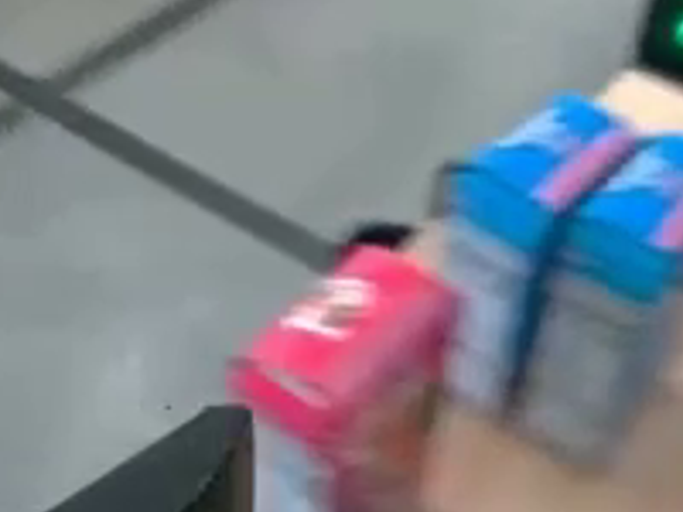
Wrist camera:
Let me know the depth of the spot at pixel (42, 73).
[A] 3.89 m [B] 0.84 m [C] 1.40 m [D] 2.33 m
D
Measure the spot at pixel (660, 302) to the red box at (346, 414), straight line.
[A] 0.08 m [B] 0.13 m [C] 0.22 m [D] 0.36 m
B
What's the as-the-crow-flies distance from the spot at pixel (428, 172) to the spot at pixel (210, 114)?
[A] 0.65 m [B] 0.46 m
B
From the camera, how far is the red box at (346, 414)?
[A] 0.53 m [B] 0.33 m
B
Along the viewing direction, how far away is the spot at pixel (189, 216)?
[A] 1.31 m [B] 0.85 m [C] 2.04 m [D] 0.55 m
C
how far away is the spot at pixel (660, 302) from the camera in this shot
[A] 0.39 m [B] 0.05 m [C] 0.19 m [D] 0.09 m
A
Find the distance between the spot at pixel (52, 128) and the camera.
[A] 3.09 m [B] 2.20 m
B
